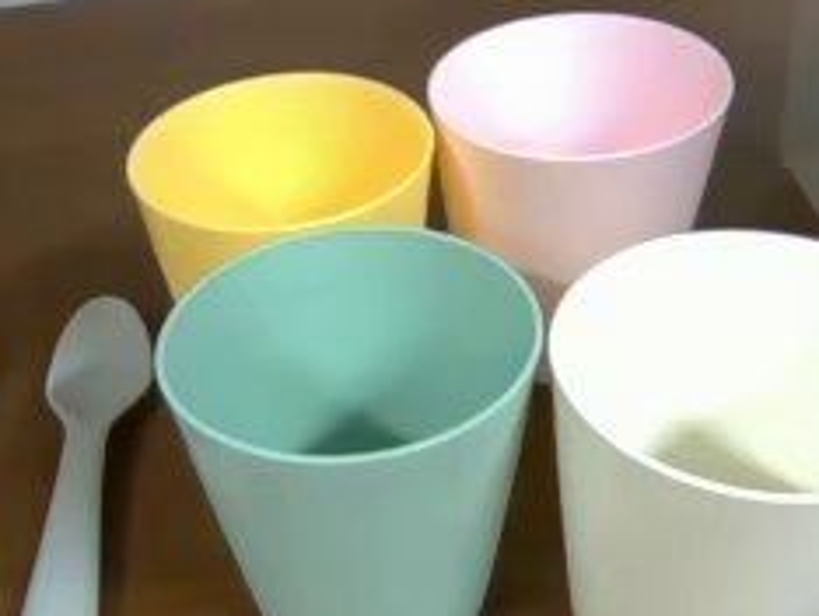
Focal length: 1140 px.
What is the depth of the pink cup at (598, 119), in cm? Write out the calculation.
Real span ≈ 7.9 cm
Endpoints: (450, 211), (713, 50)
Span in pixels = √((713 − 450)² + (211 − 50)²) = 308 px
Depth = focal length × real span ÷ span in pixels = 1140 × 7.9 ÷ 308 = 29.2 cm
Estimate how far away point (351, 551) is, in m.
0.23
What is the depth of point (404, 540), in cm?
22.6
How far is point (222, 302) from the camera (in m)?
0.25
